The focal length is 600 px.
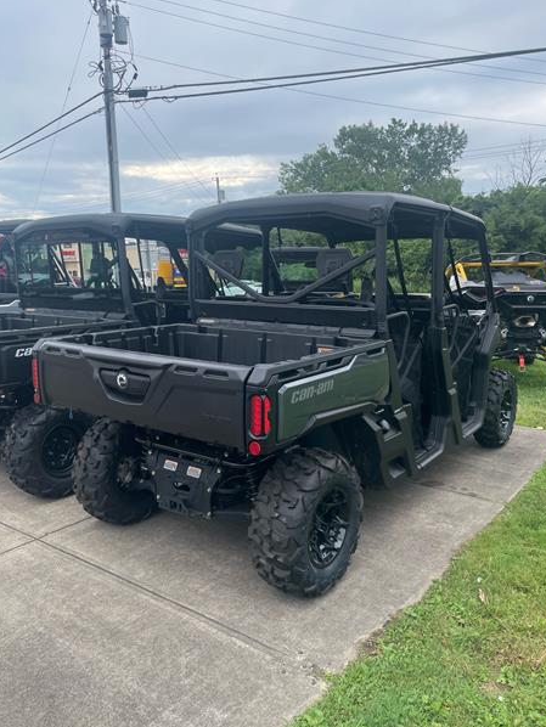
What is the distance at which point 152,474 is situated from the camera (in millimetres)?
3735

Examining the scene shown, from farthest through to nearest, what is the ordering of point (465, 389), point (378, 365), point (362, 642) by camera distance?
point (465, 389) → point (378, 365) → point (362, 642)

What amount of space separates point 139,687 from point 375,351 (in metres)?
2.17

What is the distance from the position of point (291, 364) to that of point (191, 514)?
3.78 ft

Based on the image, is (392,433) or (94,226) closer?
(392,433)

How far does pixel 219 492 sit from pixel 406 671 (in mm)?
1354

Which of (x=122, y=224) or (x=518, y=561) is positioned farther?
(x=122, y=224)

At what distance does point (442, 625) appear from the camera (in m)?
3.05

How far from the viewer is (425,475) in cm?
529

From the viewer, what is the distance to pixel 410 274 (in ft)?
16.6

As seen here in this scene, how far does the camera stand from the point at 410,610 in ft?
10.4

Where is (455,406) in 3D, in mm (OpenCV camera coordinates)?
(1392, 329, 4609)

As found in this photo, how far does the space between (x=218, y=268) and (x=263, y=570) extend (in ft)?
7.50

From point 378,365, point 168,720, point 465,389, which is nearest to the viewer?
point 168,720

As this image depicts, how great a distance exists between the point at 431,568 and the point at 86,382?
7.71 feet

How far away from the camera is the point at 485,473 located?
528 cm

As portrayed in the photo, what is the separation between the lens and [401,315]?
4240mm

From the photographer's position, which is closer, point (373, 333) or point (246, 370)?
point (246, 370)

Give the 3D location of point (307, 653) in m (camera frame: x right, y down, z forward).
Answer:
(0.16, 1.39, 2.88)

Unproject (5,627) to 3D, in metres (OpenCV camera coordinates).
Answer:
(-1.38, 1.36, 3.09)

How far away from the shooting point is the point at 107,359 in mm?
3406

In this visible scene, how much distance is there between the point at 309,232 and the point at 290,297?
1013mm

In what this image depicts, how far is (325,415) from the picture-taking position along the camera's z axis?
316cm
